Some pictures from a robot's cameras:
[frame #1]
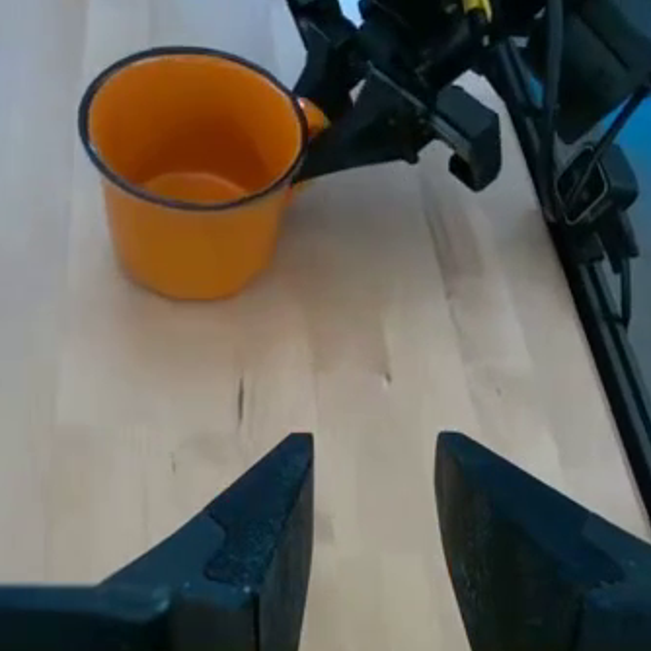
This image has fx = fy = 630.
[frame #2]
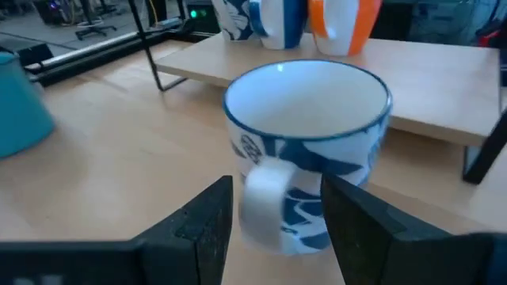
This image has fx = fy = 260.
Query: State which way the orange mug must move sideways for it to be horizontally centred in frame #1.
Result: Right
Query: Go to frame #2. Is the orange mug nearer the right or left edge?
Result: Right
